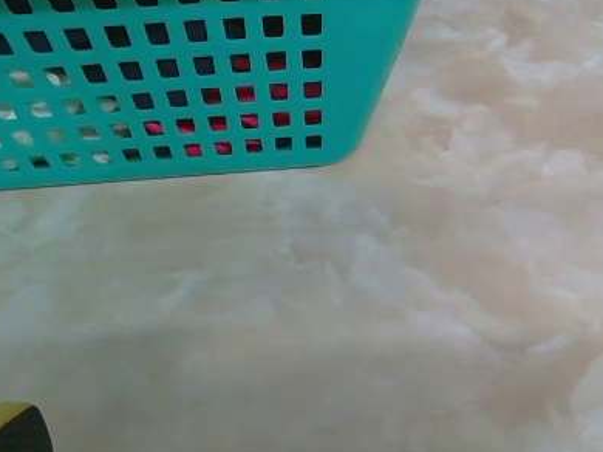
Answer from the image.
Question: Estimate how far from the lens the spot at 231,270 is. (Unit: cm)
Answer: approx. 20.8 centimeters

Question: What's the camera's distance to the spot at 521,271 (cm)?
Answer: approx. 20.1 centimeters

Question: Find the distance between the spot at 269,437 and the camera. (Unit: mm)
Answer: approx. 169 millimeters

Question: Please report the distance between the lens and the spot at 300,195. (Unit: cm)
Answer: approx. 22.8 centimeters

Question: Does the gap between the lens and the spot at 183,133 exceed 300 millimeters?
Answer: nope

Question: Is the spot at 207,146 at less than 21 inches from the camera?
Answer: yep

